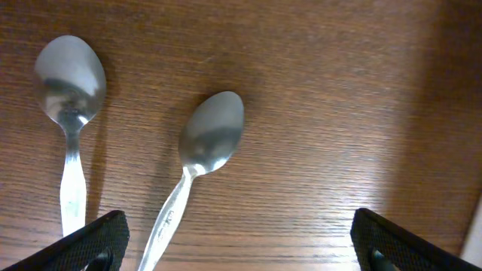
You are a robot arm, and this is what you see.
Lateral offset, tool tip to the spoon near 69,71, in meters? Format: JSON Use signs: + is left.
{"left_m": 0.076}
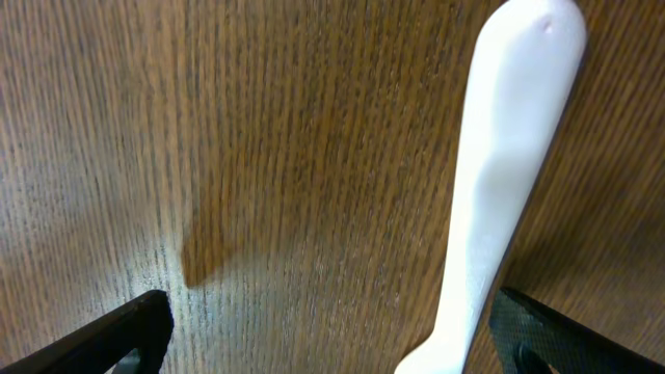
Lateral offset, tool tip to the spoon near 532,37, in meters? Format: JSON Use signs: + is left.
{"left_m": -0.041}
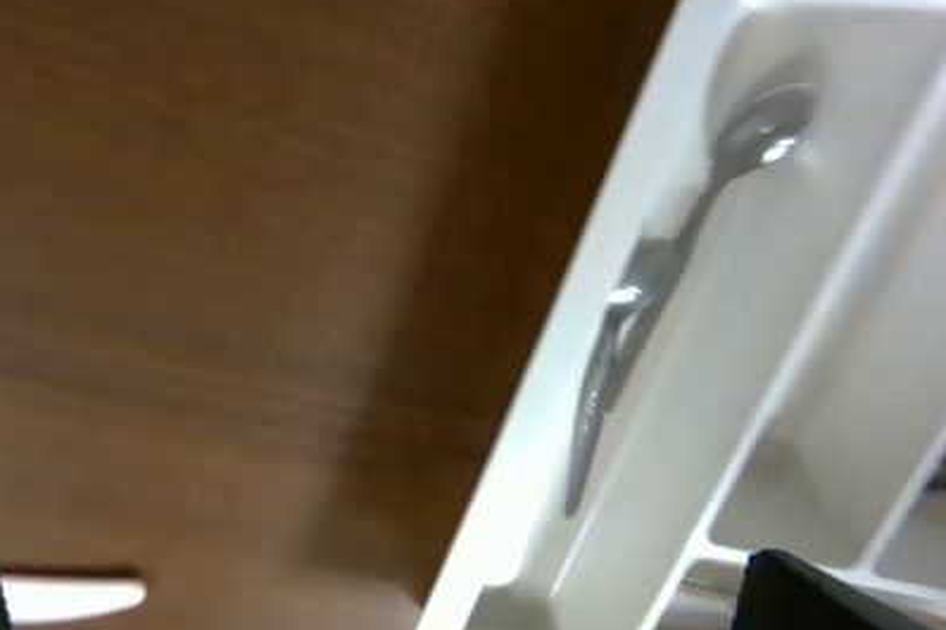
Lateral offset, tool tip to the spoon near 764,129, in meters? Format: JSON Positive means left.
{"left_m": -0.135}
